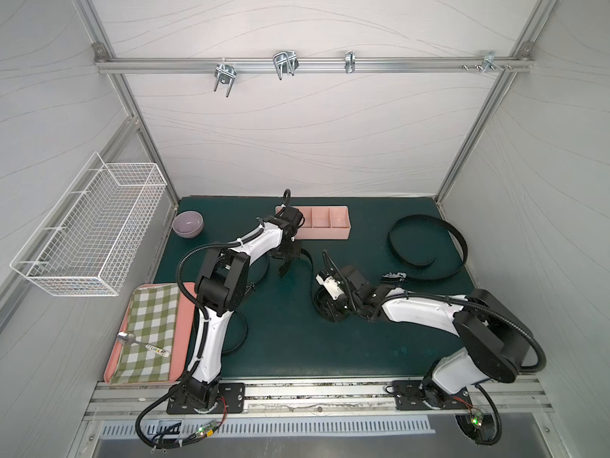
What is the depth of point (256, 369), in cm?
80.2
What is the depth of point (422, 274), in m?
1.006
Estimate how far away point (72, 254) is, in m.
0.655
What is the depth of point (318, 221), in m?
1.161
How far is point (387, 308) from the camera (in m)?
0.621
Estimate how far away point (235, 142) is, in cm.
105.5
